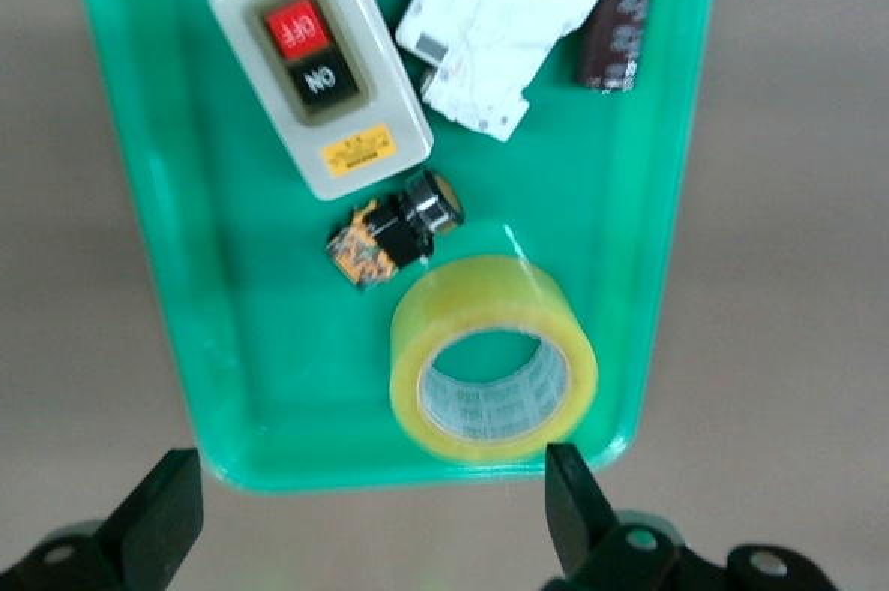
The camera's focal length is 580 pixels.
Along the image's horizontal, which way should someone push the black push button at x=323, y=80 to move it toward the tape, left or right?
Right.
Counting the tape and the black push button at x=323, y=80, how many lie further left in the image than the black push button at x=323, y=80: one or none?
None.
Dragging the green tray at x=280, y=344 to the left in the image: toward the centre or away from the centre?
Away from the centre.
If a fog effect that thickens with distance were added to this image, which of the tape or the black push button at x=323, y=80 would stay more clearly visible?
The black push button.
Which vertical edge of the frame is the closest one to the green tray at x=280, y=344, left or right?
Left.
